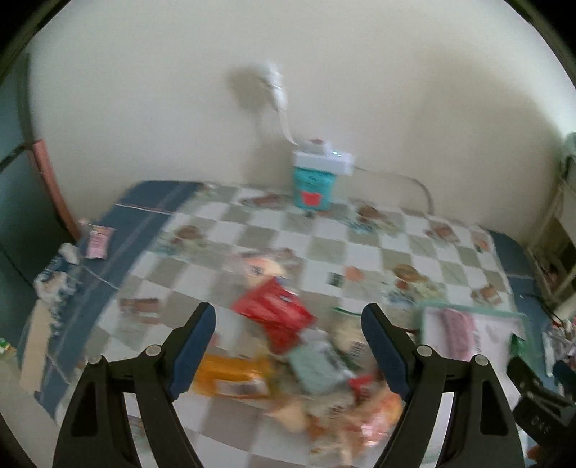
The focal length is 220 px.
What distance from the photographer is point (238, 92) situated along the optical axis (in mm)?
383

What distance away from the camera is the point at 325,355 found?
0.226 meters

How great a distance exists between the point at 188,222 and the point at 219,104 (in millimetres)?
279

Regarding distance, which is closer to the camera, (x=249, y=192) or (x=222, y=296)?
(x=222, y=296)

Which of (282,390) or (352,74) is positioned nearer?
(282,390)

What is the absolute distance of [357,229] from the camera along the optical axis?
1.407ft

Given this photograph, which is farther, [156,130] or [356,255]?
[156,130]

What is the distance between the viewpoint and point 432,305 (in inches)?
10.76

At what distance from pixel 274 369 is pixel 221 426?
10.2 cm

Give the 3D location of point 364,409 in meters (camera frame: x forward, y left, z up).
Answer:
(0.165, -0.077, -0.161)

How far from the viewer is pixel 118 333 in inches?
10.11

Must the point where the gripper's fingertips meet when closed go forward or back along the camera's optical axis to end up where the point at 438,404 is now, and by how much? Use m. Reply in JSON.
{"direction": "back", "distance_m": 0.088}

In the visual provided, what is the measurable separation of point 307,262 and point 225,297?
0.472ft

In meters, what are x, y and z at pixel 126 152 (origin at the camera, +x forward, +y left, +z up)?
(0.537, 0.530, 0.312)

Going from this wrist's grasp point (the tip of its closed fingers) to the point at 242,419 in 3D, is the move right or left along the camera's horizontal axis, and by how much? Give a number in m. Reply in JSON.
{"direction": "left", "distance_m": 0.052}

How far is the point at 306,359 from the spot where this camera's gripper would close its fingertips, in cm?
13.6

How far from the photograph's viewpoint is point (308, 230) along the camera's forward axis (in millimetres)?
427

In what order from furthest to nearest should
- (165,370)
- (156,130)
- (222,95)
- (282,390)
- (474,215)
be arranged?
1. (156,130)
2. (474,215)
3. (222,95)
4. (282,390)
5. (165,370)

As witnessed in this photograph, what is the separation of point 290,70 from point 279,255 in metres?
0.365

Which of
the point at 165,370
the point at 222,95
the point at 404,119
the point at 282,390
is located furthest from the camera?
the point at 222,95

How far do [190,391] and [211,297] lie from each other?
5.77 inches

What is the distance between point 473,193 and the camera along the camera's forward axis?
0.398m

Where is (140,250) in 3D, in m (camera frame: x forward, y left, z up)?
(0.385, 0.301, -0.007)

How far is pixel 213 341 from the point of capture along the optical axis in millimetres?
269

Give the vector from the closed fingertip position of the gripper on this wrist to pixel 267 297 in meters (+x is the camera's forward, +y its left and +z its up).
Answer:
(0.142, 0.024, -0.029)

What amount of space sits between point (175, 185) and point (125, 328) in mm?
435

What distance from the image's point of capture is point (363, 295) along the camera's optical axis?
0.322 meters
